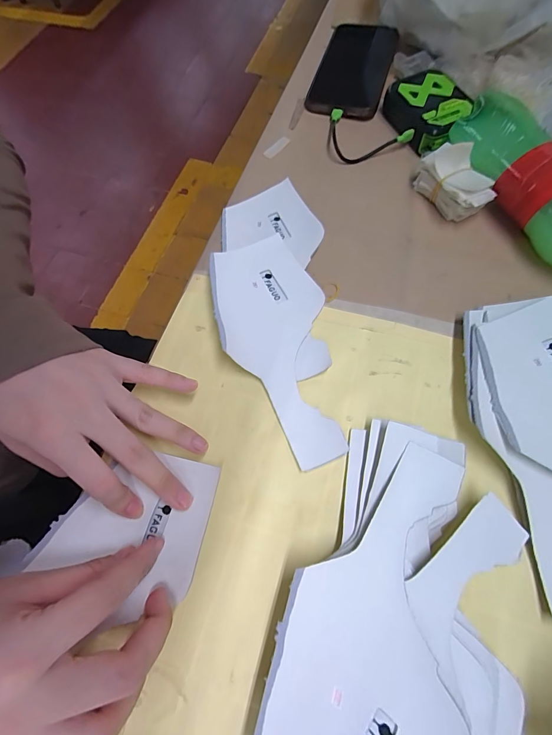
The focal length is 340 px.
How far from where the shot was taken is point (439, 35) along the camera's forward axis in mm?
357

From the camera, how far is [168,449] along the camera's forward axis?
241 millimetres

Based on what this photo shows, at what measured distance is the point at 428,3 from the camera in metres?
0.341

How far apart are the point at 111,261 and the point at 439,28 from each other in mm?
1227

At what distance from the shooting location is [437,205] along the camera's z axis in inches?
12.46

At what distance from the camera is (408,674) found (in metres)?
0.168

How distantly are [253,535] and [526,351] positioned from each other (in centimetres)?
22.9

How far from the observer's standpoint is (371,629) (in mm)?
178

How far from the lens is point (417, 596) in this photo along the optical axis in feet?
0.603

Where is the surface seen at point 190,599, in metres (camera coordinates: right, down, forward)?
(-0.053, 0.143, 0.210)

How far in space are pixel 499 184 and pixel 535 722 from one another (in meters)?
0.364

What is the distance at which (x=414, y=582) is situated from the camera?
187mm

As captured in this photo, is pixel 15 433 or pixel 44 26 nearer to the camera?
pixel 15 433

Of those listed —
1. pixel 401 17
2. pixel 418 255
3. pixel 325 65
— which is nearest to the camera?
pixel 418 255

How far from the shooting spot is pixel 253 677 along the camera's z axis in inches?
7.52

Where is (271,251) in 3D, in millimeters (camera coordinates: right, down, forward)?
(-4, -103, 302)

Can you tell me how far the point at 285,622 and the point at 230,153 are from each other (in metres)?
1.664

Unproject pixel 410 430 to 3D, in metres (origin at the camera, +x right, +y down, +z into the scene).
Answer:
(0.088, 0.042, 0.223)

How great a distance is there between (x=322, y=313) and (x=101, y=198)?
147.1cm

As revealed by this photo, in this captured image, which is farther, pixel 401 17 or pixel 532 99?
pixel 401 17

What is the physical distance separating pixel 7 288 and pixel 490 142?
396 mm

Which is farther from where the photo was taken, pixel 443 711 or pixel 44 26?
pixel 44 26

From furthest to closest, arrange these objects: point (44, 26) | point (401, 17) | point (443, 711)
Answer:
point (44, 26), point (401, 17), point (443, 711)
